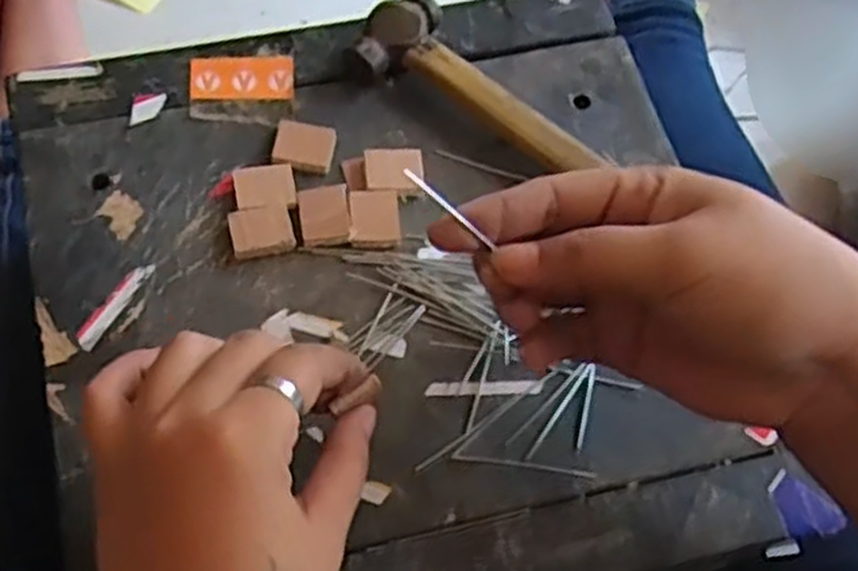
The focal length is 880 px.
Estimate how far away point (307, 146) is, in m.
0.371
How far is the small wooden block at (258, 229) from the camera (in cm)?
35.7
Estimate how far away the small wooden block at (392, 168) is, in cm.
37.0
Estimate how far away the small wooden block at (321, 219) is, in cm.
35.9
